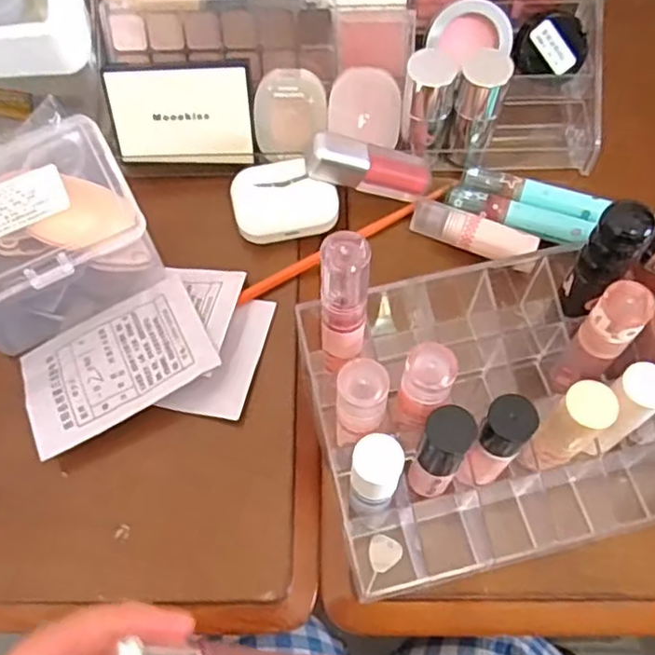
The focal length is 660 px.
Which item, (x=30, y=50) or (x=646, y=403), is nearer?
(x=646, y=403)

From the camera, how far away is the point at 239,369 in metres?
0.341

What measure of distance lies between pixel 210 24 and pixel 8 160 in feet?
0.439

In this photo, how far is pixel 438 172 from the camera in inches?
15.65

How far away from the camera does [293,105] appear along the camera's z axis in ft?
1.230

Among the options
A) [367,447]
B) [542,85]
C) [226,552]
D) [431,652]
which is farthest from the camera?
[542,85]

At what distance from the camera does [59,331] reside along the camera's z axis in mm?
359

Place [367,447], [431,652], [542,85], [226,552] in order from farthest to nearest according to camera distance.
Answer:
[542,85]
[431,652]
[226,552]
[367,447]

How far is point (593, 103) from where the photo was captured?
1.235ft

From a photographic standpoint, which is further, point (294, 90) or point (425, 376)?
point (294, 90)

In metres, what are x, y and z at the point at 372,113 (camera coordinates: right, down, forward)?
(0.025, -0.121, 0.374)

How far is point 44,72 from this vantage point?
366 millimetres

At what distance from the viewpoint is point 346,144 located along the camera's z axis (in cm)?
35.3

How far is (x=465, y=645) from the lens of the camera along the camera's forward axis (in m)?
0.347

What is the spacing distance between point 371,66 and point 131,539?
280 millimetres

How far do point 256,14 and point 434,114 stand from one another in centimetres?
11.5

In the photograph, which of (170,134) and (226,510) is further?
(170,134)

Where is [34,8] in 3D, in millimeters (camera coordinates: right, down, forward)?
(-158, -172, 356)

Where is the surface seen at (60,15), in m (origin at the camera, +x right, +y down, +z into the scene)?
(-0.142, -0.166, 0.352)

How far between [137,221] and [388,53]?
0.558 feet

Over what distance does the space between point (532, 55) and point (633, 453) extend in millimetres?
219

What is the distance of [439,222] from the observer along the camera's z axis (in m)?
0.364

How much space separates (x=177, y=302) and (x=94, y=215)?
2.39 inches
